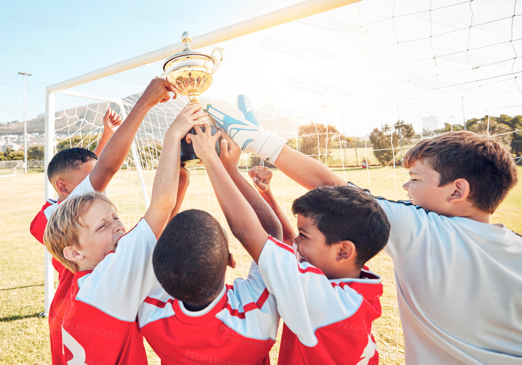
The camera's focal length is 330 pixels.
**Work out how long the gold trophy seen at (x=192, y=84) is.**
16.6 in

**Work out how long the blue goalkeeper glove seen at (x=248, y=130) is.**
9.0 in

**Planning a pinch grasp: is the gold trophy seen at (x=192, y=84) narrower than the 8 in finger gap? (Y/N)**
Y

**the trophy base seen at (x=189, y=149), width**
4.4 in

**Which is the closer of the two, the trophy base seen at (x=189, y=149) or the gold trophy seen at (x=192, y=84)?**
The trophy base

